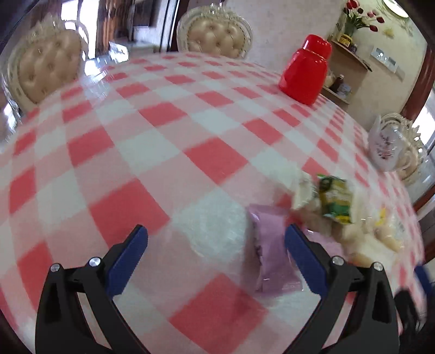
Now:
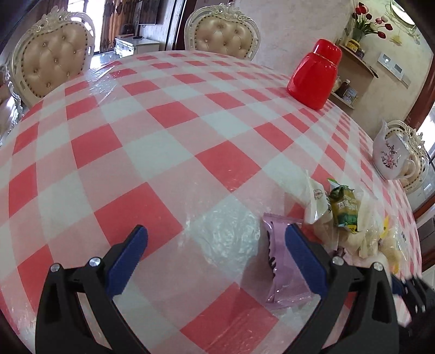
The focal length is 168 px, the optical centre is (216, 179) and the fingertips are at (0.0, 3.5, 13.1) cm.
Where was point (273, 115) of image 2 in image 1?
[263, 111]
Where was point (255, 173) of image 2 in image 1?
[243, 166]
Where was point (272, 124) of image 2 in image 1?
[261, 119]
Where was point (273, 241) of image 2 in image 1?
[260, 231]
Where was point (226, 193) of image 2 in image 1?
[213, 185]
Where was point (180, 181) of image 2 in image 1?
[168, 175]
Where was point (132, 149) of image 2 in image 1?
[124, 148]
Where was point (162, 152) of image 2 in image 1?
[152, 149]
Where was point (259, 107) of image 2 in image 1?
[249, 104]
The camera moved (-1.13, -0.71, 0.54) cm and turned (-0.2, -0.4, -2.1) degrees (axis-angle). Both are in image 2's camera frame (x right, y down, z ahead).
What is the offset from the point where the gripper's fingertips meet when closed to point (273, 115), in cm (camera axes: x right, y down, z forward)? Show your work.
Same point in image 1: (263, 111)
Lens distortion: small
Without the rotation = (263, 111) rotated by (0.2, 0.4, 2.1) degrees = (267, 112)
Shift in x = 267 - 273 = -6 px, too small to triangulate
Estimated depth ≈ 29.4 cm
Right of the camera ≈ 11.0 cm
Down from the camera ≈ -12.2 cm
Offset = (right, down, depth) - fingertips = (11.0, -12.2, 29.4) - (0.0, 3.5, 13.1) = (11.0, -15.7, 16.3) cm
Between the fingers? no
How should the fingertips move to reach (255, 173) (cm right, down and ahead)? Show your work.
Same point in image 1: (243, 166)
Lens distortion: too large to triangulate
Estimated depth ≈ 18.3 cm
Right of the camera = (x - centre x) * depth / focal length = (255 - 216) * 18.3 / 168 = 4.2 cm
Down from the camera = (y - centre y) * depth / focal length = (173 - 179) * 18.3 / 168 = -0.7 cm
Offset = (right, down, depth) - fingertips = (4.2, -0.7, 18.3) - (0.0, 3.5, 13.1) = (4.2, -4.2, 5.2) cm
Between the fingers? no
